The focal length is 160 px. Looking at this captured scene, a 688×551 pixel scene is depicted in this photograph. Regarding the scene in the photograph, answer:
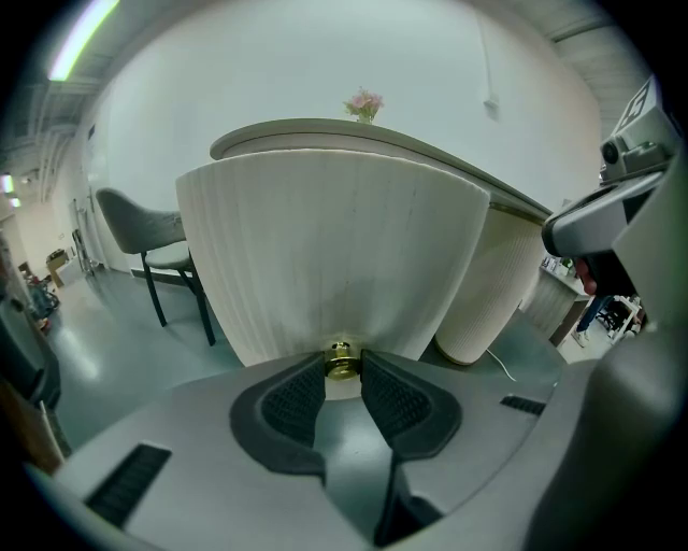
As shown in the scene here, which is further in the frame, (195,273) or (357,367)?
(195,273)

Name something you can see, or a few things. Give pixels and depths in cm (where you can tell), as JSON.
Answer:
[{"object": "dark chair", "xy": [145, 227]}, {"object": "small brass knob", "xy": [341, 362], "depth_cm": 9.5}]

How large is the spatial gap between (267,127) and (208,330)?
3.158ft

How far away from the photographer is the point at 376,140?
160 mm

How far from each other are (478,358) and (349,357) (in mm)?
1028

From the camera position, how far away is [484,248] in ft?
1.785

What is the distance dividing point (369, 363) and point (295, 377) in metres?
0.045

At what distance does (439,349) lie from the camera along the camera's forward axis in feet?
2.477

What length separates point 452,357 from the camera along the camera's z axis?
675mm

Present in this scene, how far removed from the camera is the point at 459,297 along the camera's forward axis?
686 millimetres

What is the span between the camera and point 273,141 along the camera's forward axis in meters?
0.157

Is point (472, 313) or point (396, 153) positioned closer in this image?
point (396, 153)

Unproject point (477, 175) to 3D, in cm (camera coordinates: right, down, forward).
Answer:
(24.1, -17.3, 21.7)

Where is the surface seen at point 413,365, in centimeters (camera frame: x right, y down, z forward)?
(3.6, 4.9, 7.4)

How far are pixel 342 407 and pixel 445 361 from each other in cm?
56.0

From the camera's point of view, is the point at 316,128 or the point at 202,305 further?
the point at 202,305

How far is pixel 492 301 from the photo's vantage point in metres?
0.513

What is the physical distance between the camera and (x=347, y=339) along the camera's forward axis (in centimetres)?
10.1
